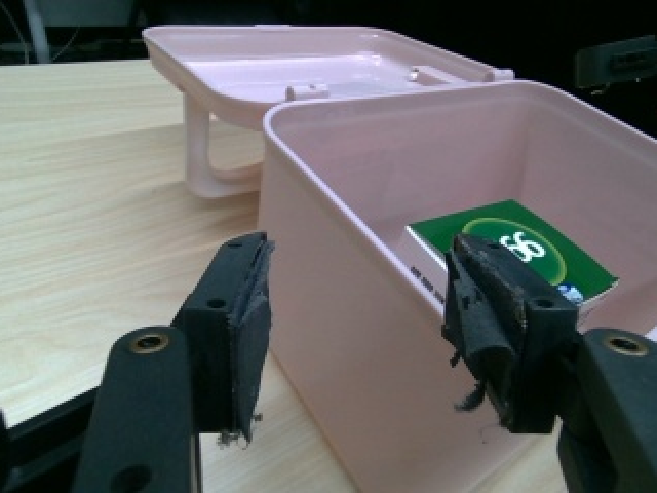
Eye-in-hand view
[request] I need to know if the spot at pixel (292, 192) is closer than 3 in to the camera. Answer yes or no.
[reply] no
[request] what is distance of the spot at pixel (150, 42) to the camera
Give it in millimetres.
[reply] 279 mm
